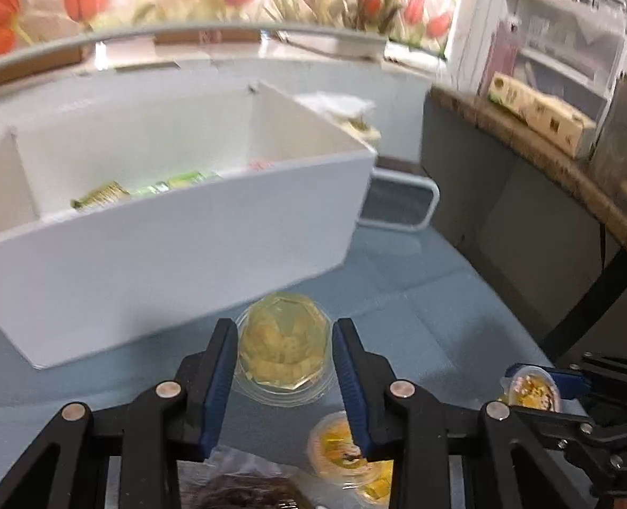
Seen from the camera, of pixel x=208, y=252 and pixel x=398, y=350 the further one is pixel x=398, y=350.
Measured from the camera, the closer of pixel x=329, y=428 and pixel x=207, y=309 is pixel x=329, y=428.
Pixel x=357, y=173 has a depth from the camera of 9.1 in.
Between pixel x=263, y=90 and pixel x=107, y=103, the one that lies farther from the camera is pixel x=263, y=90.
